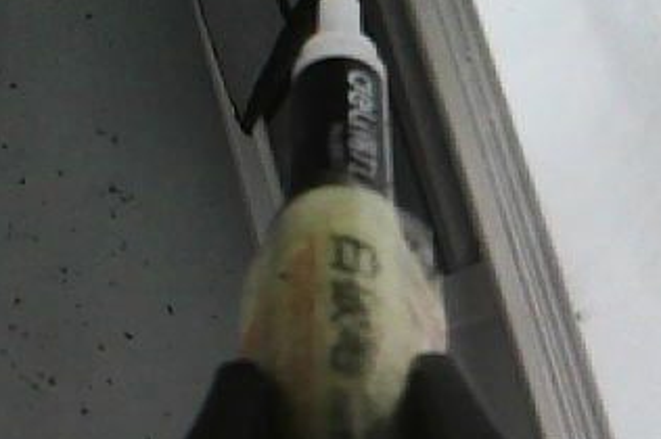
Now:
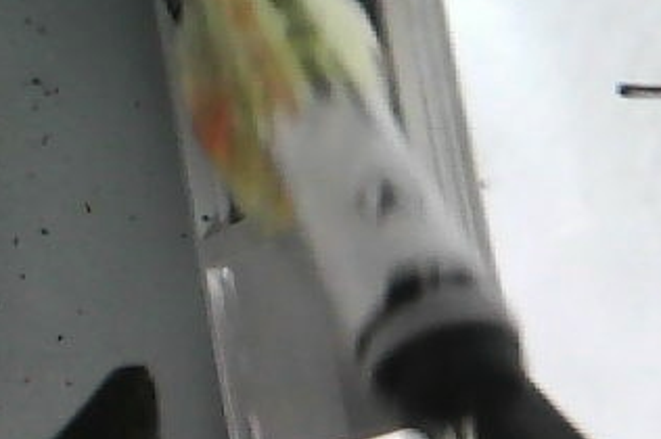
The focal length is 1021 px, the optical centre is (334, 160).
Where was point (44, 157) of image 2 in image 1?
[124, 263]
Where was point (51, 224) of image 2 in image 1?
[134, 329]
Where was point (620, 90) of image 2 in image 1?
out of view
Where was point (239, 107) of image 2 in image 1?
moved
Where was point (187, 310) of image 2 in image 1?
hidden
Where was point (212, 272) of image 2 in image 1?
hidden
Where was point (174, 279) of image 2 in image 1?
hidden
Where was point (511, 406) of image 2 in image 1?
on the gripper
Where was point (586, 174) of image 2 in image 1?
out of view
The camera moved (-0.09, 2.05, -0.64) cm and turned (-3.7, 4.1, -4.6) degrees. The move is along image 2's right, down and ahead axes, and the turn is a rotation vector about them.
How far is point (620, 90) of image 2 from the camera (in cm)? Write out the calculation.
Match in image 1: out of view, so can't triangulate
Estimated depth: about 26.4 cm
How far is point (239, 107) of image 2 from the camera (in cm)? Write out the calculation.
Match in image 1: it moved, so can't triangulate
Estimated depth: about 11.4 cm
